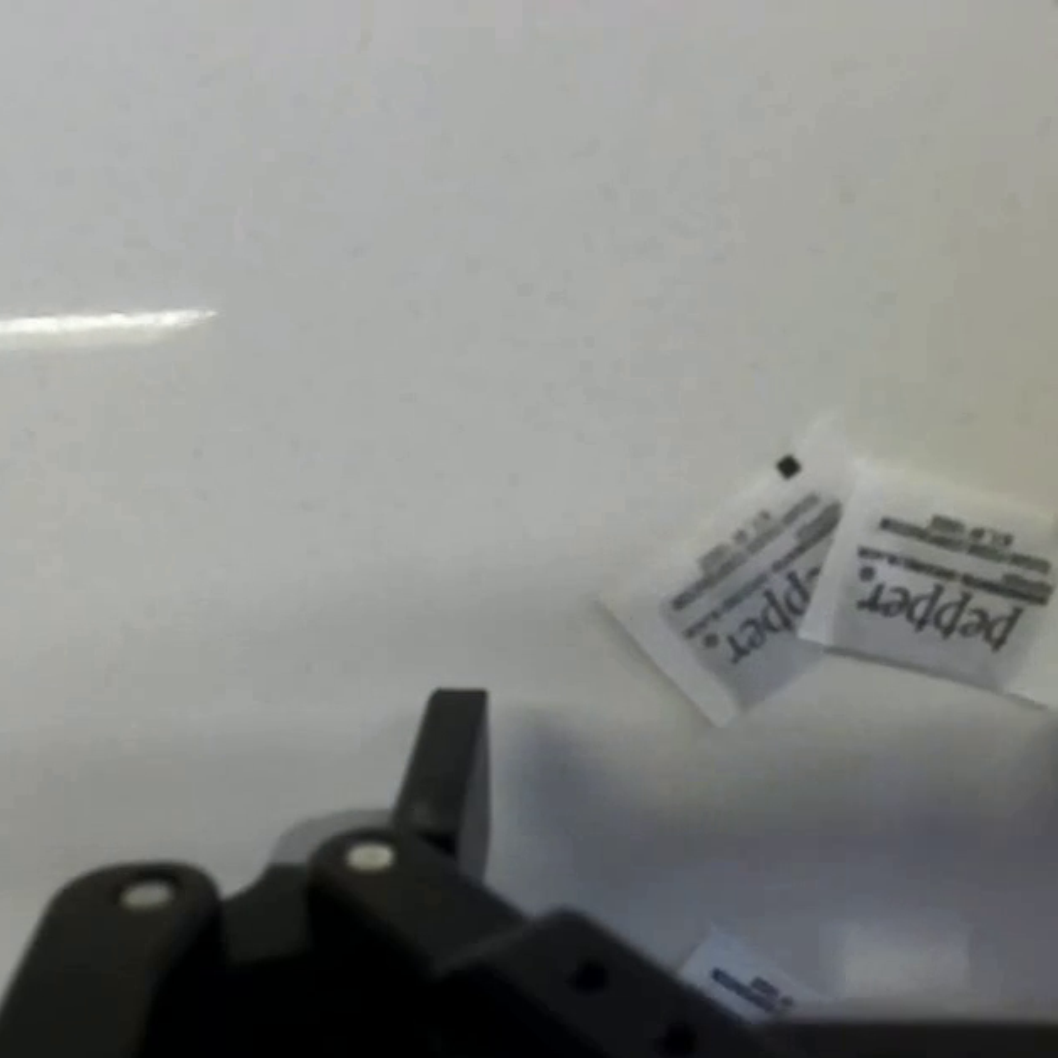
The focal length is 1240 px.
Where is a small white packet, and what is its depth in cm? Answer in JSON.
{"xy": [969, 578], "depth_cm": 16.7}
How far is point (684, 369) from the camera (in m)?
0.157
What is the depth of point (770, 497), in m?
0.163
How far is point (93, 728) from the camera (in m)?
0.178
